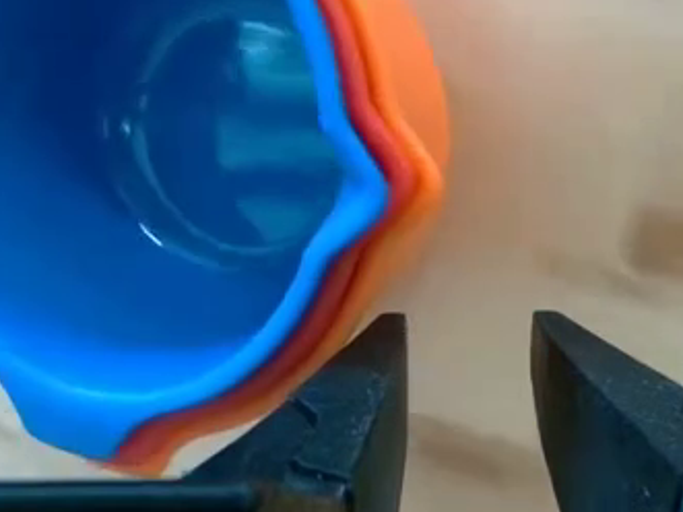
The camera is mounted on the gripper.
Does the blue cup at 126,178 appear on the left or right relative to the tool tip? left
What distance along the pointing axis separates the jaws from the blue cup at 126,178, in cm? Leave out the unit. 4.9
